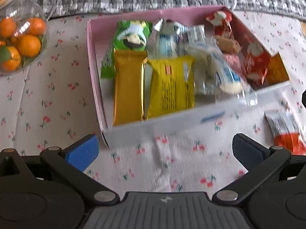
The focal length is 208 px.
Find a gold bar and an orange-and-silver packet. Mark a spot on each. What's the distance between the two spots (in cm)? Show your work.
Gold bar: at (129, 89), depth ≈ 24.2 cm
Orange-and-silver packet: at (285, 131), depth ≈ 23.9 cm
Offset in the image plane ≈ 21.1 cm
Depth offset = 24.2 − 23.9 = 0.3 cm
Total distance = √(offset in the image plane² + depth offset²) = √(21.1² + 0.3²) = 21.1 cm
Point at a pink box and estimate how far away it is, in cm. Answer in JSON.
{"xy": [93, 76], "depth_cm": 23.1}
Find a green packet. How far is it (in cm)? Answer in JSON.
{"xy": [129, 36], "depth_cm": 27.6}
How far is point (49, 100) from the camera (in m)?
0.261
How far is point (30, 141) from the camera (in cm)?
21.9
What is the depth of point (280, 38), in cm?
39.7
